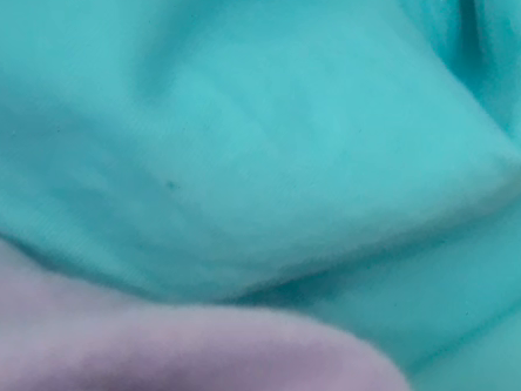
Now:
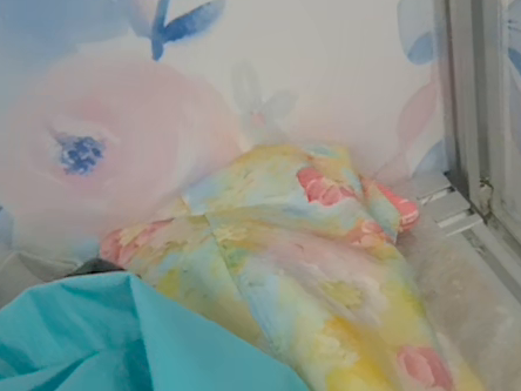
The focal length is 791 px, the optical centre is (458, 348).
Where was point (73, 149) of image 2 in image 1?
out of view
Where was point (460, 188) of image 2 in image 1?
out of view
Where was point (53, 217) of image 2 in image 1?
out of view
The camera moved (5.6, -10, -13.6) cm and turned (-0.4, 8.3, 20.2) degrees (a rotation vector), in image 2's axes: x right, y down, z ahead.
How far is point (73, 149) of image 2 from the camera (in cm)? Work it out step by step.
Match in image 1: out of view, so can't triangulate
Depth ~ 47.2 cm
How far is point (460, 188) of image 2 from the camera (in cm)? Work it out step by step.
Match in image 1: out of view, so can't triangulate
Depth ~ 61.3 cm
